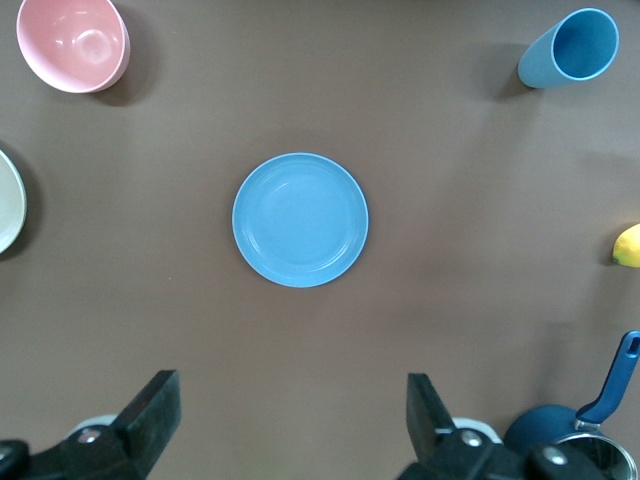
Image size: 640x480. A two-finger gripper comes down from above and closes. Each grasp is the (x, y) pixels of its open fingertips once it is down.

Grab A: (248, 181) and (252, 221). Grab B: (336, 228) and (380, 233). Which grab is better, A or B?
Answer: B

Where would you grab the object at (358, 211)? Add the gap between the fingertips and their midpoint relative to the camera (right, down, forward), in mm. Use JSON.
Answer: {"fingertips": [[231, 194], [269, 209]], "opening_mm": 60, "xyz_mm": [-108, -59, 580]}

